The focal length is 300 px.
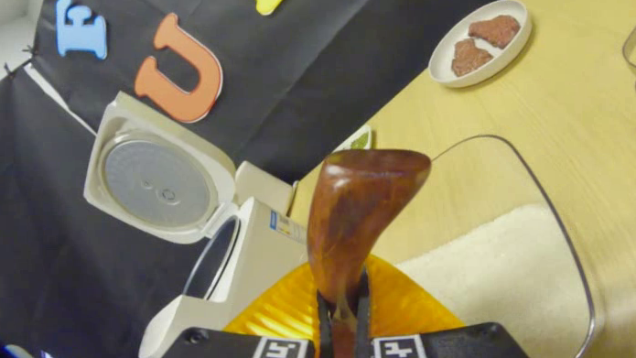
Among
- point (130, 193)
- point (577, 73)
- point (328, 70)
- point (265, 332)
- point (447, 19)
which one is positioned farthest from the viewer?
point (328, 70)

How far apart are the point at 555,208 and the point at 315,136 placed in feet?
2.166

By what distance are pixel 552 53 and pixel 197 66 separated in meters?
0.790

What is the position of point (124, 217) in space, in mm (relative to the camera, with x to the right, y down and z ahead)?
(-310, 82, 400)

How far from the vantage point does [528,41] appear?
29.6 centimetres

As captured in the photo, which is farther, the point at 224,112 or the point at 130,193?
the point at 224,112

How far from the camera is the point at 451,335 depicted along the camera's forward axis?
0.067 meters

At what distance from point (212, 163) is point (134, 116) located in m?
0.126

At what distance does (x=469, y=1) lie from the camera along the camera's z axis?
47.0 centimetres

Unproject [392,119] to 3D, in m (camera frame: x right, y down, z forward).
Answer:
(0.149, -0.134, 0.574)

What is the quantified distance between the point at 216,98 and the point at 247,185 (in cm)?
31.4

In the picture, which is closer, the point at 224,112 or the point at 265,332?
the point at 265,332

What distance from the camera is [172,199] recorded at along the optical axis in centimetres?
40.7

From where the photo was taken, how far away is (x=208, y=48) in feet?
2.186

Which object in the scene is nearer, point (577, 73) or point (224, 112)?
point (577, 73)

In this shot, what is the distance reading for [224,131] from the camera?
0.814 m

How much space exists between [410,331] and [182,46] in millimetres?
843

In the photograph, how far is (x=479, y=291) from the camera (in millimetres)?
190

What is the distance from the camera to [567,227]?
157mm

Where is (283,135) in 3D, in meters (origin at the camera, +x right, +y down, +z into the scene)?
(-0.095, -0.134, 0.797)

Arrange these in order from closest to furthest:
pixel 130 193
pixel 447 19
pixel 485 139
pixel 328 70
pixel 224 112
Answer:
pixel 485 139, pixel 130 193, pixel 447 19, pixel 328 70, pixel 224 112

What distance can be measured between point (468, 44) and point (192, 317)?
0.559 meters

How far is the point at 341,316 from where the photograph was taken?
4.02 inches
